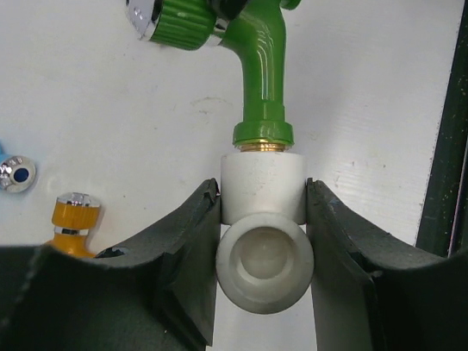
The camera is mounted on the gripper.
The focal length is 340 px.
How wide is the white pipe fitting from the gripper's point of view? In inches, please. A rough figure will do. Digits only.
1
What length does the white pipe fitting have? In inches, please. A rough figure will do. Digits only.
2
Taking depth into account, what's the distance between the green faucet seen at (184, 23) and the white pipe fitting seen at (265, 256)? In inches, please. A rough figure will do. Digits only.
4
